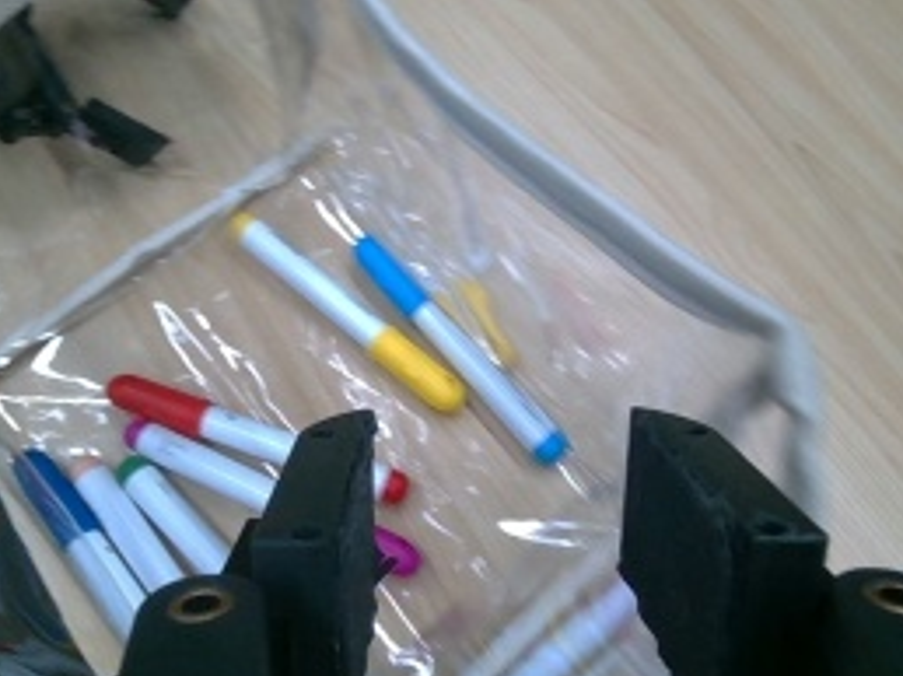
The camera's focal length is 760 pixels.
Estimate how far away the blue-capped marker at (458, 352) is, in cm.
34.4
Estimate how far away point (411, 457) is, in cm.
32.9
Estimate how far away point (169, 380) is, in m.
0.34
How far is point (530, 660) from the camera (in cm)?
29.4
